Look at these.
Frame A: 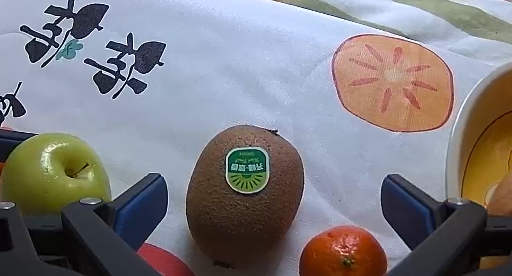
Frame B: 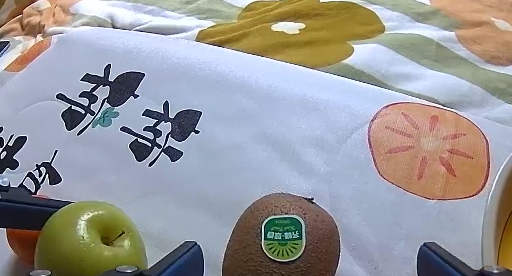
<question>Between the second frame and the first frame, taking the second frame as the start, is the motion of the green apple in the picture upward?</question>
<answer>Yes</answer>
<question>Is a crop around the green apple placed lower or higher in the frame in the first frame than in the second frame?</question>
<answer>Higher</answer>
